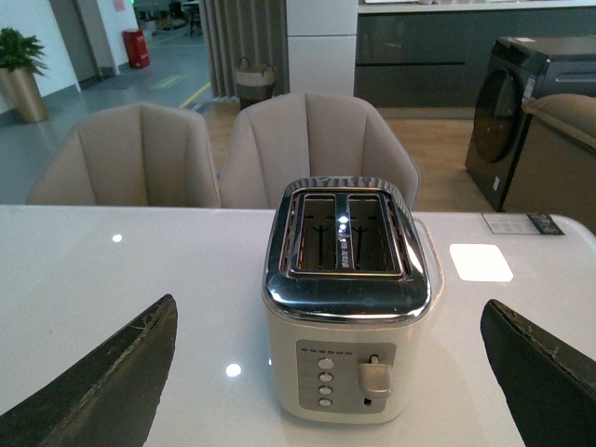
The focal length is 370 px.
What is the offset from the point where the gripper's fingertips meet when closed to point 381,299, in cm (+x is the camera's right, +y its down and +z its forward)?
(6.1, 3.7, 20.5)

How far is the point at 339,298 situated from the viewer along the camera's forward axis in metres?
0.31

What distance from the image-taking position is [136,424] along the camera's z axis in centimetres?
8.0

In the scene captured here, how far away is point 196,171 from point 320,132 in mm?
326

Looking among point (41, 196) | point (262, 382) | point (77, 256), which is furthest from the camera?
point (41, 196)

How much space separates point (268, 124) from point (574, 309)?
0.72 m

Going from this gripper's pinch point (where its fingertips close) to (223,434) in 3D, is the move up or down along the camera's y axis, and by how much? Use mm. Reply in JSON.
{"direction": "down", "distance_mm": 202}

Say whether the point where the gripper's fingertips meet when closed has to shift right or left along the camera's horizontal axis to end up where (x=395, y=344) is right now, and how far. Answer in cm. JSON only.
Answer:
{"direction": "right", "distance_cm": 7.2}

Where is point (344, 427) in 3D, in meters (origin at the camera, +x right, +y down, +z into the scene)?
(0.050, 0.217, 0.399)

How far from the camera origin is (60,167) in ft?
2.90

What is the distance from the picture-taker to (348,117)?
3.066 feet

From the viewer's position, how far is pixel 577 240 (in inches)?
27.20

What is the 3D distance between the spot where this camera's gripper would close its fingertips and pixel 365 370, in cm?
23.8

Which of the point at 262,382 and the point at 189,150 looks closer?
the point at 262,382

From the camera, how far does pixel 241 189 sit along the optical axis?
87.3 cm

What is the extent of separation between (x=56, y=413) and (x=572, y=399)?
9.4 cm

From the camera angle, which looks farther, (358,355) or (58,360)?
(58,360)

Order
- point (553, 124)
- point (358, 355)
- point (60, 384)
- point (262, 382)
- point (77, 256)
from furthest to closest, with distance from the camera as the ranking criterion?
1. point (553, 124)
2. point (77, 256)
3. point (262, 382)
4. point (358, 355)
5. point (60, 384)

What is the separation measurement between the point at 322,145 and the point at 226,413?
0.69 m

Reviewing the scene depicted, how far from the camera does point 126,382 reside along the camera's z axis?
74mm

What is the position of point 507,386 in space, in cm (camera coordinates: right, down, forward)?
(5.1, 3.9, 8.9)

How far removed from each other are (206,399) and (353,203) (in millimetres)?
295

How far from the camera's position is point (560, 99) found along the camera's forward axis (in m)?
1.64

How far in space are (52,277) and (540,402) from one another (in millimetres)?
736

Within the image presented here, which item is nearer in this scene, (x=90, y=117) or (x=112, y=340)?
(x=112, y=340)

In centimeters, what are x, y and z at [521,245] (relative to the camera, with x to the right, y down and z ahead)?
(41.4, 3.3, 68.3)

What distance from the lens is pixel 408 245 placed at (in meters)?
0.37
